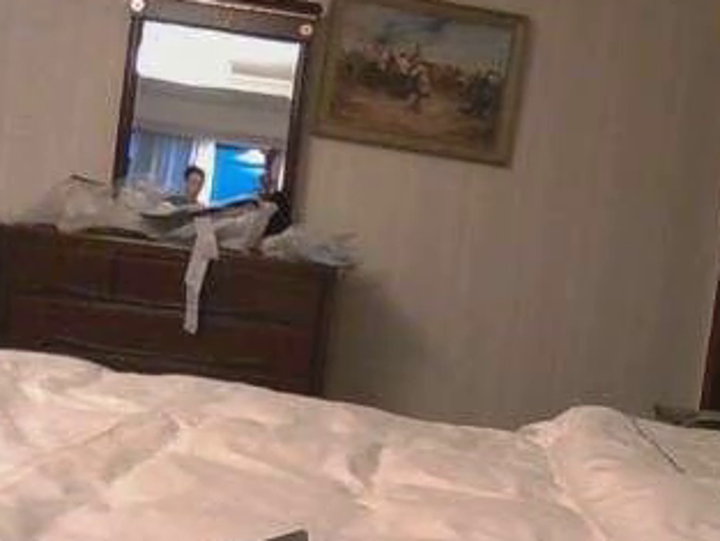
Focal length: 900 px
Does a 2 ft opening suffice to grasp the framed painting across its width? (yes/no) No.
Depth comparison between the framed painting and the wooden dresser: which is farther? framed painting
